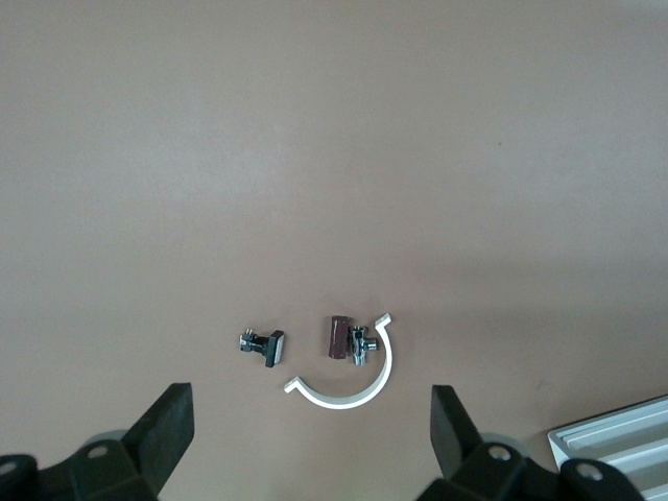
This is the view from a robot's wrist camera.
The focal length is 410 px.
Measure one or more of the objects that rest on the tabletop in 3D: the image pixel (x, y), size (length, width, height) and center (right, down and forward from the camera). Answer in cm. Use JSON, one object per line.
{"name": "dark brown cylinder", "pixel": [339, 329], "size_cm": [6.2, 2.8, 2.4], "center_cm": [0.8, 13.1, 61.7]}
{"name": "black metal connector", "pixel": [270, 348], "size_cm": [6.4, 4.9, 2.7], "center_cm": [-11.1, 14.8, 61.9]}
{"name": "white curved plastic part", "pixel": [318, 399], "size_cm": [19.5, 9.6, 1.7], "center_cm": [3.0, 18.9, 62.6]}

